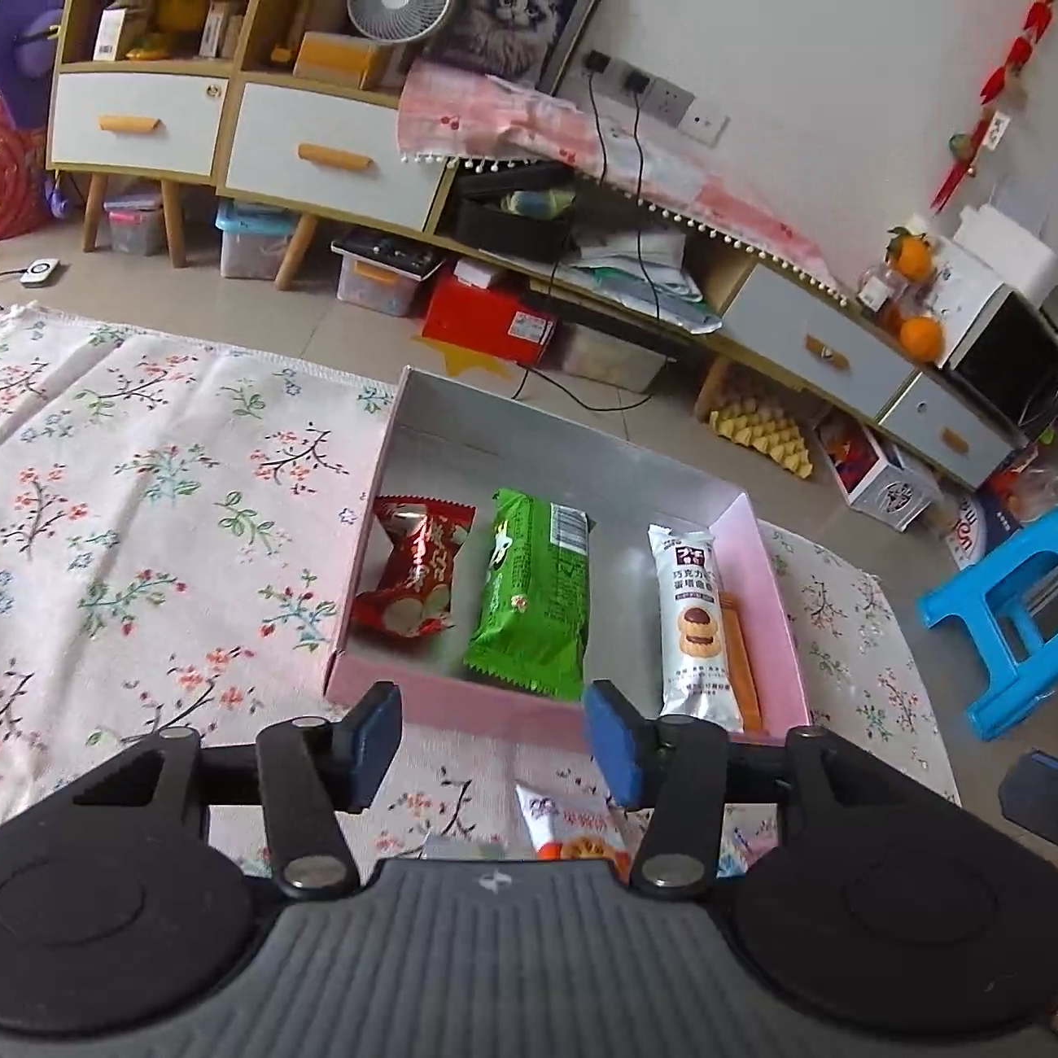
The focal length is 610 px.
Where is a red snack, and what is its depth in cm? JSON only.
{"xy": [427, 531], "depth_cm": 27.4}
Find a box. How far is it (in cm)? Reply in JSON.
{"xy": [880, 479], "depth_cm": 119.4}
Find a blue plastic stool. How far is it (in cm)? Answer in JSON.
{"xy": [984, 596], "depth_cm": 97.1}
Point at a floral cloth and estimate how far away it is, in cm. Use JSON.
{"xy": [102, 534], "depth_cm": 24.9}
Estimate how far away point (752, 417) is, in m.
1.238
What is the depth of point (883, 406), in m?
1.087
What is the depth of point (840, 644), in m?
0.408
